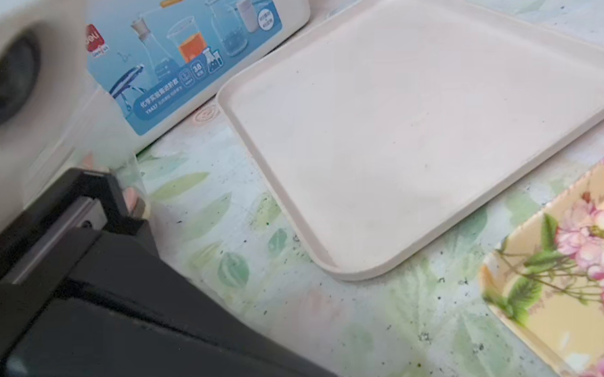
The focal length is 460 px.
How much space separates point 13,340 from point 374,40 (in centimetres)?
38.7

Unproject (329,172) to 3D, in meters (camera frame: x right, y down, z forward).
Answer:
(0.022, -0.008, 0.326)

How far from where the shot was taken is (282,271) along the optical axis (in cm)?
27.9

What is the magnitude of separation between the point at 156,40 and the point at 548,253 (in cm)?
37.4

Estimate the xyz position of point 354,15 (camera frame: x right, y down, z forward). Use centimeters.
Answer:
(5.9, -16.1, 49.0)

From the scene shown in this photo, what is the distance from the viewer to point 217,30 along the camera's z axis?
0.478 metres

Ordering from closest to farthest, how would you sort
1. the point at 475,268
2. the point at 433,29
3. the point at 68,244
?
the point at 68,244, the point at 475,268, the point at 433,29

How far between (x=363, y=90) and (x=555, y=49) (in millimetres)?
148

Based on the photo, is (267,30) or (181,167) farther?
(267,30)

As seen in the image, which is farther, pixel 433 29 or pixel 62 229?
pixel 433 29

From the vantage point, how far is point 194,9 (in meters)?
0.461

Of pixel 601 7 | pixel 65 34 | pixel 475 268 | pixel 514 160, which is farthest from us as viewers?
pixel 601 7

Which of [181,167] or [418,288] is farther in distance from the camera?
[181,167]

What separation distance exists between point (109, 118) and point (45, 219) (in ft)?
1.034

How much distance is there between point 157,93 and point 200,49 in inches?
2.23

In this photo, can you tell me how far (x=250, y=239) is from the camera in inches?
12.39

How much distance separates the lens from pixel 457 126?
300mm

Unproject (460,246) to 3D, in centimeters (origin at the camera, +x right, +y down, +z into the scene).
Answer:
(8.6, 2.9, 23.1)

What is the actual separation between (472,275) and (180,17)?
1.156 ft

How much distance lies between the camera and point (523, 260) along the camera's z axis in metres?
0.202

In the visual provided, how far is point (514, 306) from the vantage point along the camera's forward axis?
19.0 centimetres

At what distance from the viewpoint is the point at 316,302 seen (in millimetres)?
249

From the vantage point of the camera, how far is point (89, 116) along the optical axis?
0.440m
